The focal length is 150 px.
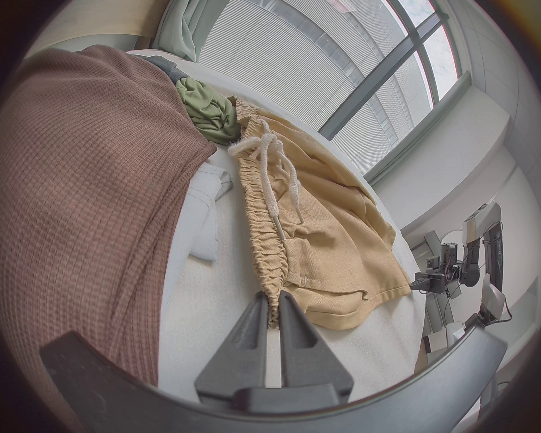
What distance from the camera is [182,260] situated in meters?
0.070

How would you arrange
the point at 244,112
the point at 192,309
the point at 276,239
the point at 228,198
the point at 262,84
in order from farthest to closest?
the point at 262,84, the point at 244,112, the point at 228,198, the point at 276,239, the point at 192,309

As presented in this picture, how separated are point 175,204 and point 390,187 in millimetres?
2238

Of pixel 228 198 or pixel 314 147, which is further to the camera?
pixel 314 147

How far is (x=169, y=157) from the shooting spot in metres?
0.074

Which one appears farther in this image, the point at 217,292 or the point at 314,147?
the point at 314,147

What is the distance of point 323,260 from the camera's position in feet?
0.420

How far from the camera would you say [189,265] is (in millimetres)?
76

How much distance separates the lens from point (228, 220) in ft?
0.366

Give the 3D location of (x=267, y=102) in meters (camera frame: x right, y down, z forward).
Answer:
(-0.011, -0.584, 0.626)

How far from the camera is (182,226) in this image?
0.246ft

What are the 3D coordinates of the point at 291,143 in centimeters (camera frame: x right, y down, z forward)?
(2.6, -9.0, 16.4)

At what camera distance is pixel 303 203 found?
5.68 inches

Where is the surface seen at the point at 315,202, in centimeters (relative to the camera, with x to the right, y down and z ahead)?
(5.1, -1.6, 15.8)

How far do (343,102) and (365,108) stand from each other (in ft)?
0.787

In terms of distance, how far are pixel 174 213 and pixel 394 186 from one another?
223.6cm

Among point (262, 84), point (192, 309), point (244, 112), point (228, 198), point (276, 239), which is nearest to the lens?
point (192, 309)

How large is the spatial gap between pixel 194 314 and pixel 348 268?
150mm

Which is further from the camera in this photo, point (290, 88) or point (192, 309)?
point (290, 88)

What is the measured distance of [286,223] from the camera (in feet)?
0.379

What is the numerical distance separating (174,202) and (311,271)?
107 millimetres

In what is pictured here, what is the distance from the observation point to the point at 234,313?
7.4 centimetres
